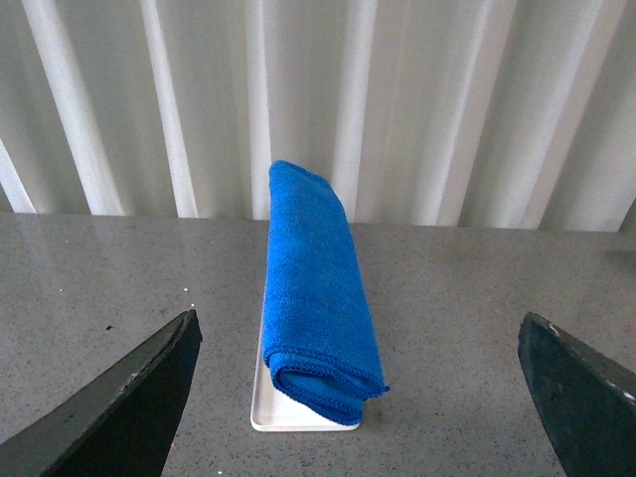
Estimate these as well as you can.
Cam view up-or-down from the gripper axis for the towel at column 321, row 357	down
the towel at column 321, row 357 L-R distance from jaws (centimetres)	left: 0.6
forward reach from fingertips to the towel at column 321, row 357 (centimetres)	11.7
